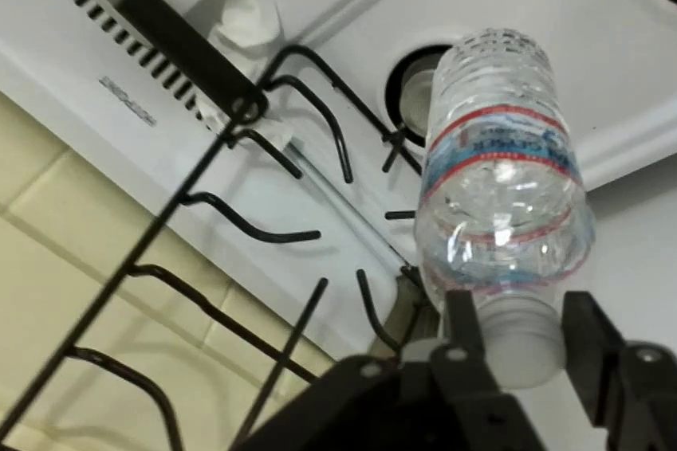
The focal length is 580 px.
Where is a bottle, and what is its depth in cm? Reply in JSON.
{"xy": [502, 216], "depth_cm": 19.1}
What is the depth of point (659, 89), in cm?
46.8
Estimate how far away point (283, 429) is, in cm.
10.1
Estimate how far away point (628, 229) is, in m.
0.540
